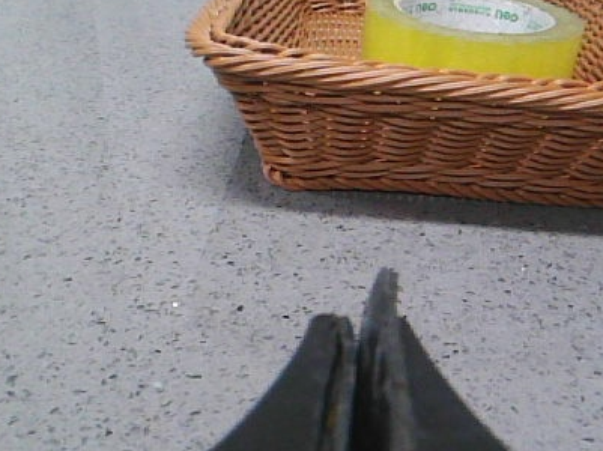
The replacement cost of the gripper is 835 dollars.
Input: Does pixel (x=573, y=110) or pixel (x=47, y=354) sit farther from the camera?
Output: My answer is pixel (x=573, y=110).
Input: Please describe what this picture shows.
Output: The picture shows a brown woven basket holding a yellow roll of tape on a speckled grey surface, with dark gripper fingers visible at the bottom.
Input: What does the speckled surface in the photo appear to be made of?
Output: The surface appears to be made of stone or a stone-like composite.
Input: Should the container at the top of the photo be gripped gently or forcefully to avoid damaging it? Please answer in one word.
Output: Gently
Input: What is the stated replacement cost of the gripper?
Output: 835 dollars
